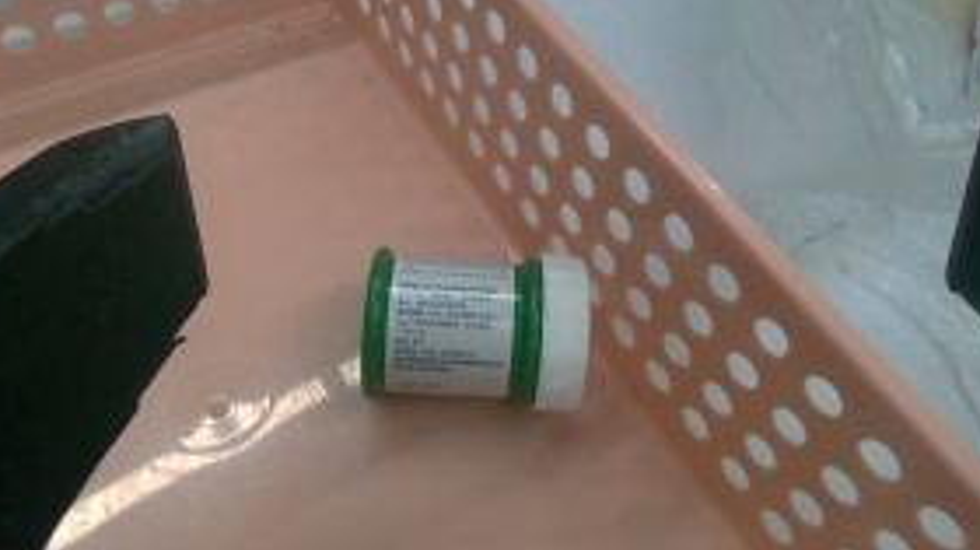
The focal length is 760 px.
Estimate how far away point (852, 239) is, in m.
0.262
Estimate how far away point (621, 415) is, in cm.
21.1
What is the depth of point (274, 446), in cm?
19.4
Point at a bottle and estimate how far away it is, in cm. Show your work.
Position in the image: (474, 324)
Endpoints: (366, 325), (586, 334)
Size in pixels = √((586 − 366)² + (334 − 325)²) = 220 px
Actual size ≈ 5.2 cm
Distance = focal length × actual size / size in pixels = 760 × 5.2 / 220 = 18.0 cm
